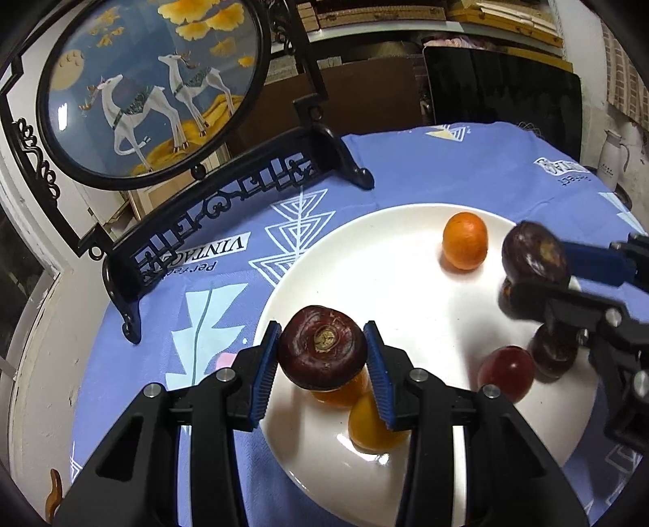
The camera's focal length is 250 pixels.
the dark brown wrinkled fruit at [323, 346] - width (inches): 1.5
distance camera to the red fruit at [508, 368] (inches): 3.9
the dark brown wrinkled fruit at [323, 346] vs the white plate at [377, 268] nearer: dark brown wrinkled fruit
